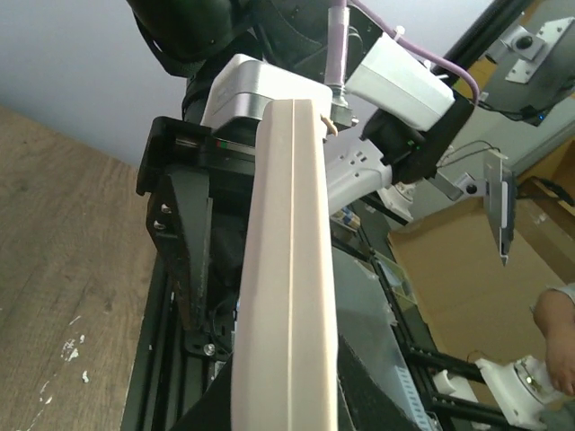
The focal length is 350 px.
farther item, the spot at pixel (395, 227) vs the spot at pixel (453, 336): The spot at pixel (395, 227)
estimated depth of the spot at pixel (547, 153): 328.2 centimeters
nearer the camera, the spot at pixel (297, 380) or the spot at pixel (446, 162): The spot at pixel (297, 380)
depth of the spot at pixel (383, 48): 29.9 centimeters
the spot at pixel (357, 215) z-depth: 113.3 centimeters
